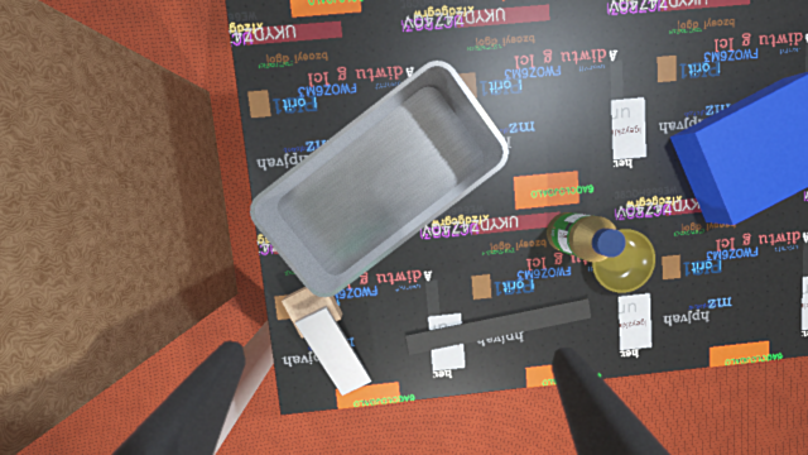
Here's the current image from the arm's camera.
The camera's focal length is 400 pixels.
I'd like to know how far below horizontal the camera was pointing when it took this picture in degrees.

About 84°

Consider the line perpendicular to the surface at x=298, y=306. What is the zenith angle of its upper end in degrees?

About 0°

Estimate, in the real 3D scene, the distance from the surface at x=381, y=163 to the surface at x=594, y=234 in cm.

About 25.9 centimeters

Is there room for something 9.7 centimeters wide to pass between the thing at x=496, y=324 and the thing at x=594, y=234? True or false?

False

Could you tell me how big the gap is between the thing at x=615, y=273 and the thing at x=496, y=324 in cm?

About 2.8 centimeters

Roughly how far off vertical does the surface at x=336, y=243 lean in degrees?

About 90°

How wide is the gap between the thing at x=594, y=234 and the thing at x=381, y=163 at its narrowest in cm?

About 11.3 centimeters

